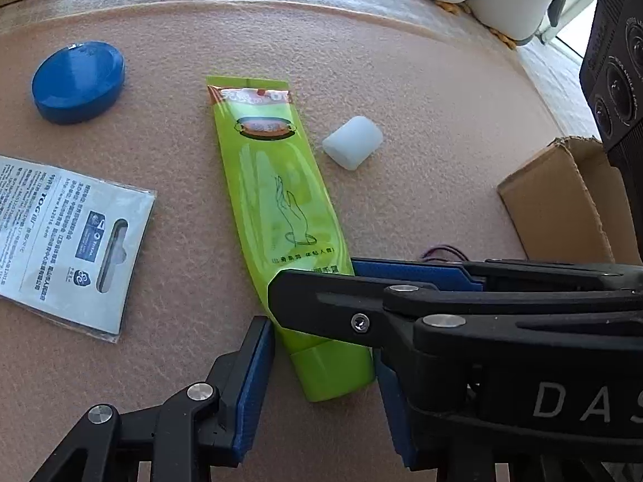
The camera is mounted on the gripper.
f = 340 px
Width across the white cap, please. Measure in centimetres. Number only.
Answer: 2.1
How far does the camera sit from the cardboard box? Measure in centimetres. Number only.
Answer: 17.6
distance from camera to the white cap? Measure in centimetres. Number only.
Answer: 16.8
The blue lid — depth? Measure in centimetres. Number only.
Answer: 11.7
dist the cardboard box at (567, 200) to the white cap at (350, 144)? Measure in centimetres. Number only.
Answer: 14.2
